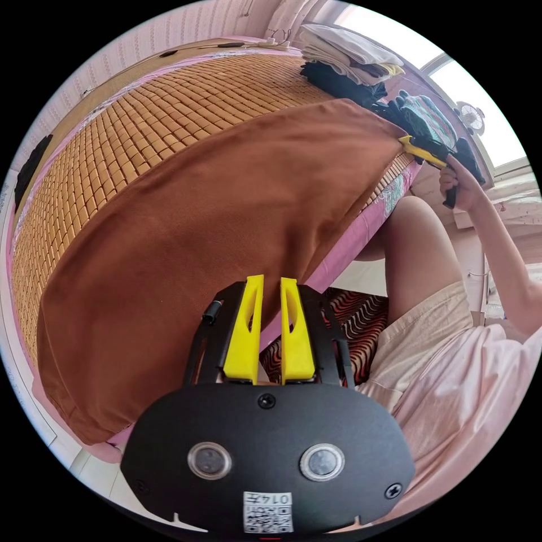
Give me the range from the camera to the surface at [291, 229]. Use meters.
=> 0.24 meters.
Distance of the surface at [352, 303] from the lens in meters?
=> Around 0.41 meters.
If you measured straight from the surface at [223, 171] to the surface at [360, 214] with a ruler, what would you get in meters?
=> Close to 0.27 meters.
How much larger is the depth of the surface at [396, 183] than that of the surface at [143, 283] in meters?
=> The surface at [396, 183] is farther by 0.16 meters.
